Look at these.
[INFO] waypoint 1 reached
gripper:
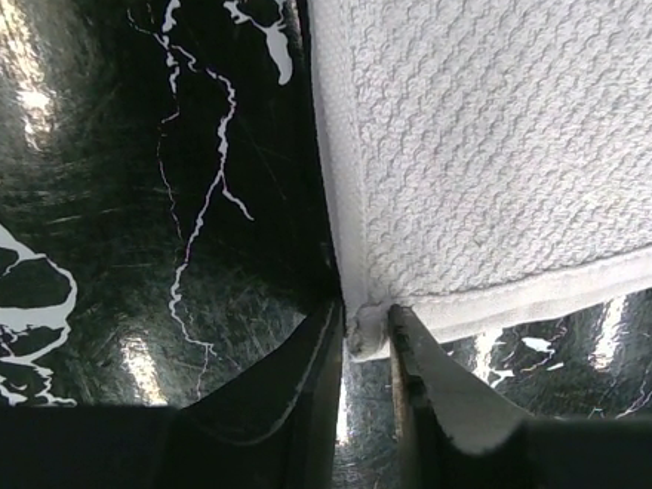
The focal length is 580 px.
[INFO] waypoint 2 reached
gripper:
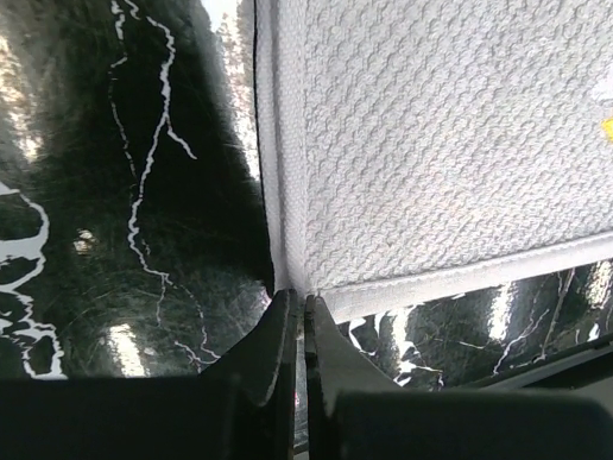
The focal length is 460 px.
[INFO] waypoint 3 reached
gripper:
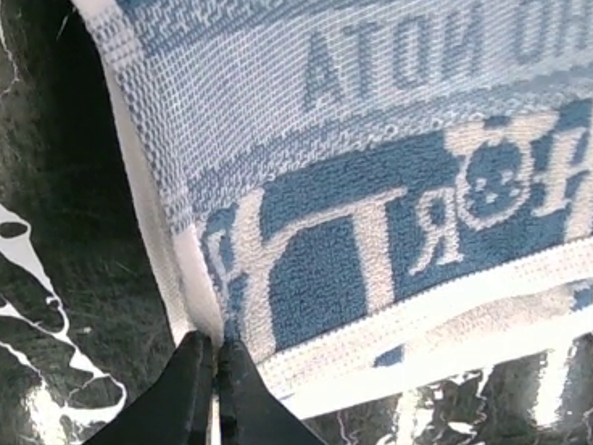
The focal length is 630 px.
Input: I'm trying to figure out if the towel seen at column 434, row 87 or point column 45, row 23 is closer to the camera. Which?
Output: point column 45, row 23
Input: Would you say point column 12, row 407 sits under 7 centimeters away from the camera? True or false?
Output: false
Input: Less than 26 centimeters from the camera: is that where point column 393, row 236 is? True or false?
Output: true
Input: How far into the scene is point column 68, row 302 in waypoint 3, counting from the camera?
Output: 16.7 centimeters
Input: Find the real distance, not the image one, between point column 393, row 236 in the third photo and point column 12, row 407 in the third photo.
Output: 12.2 centimeters
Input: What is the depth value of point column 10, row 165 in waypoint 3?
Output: 14.4 centimeters
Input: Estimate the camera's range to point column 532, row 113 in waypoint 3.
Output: 17.6 centimeters
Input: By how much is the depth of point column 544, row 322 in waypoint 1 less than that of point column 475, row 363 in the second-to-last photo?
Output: 4.1 centimeters
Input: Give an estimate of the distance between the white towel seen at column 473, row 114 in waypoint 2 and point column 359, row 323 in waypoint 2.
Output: 8.5 centimeters
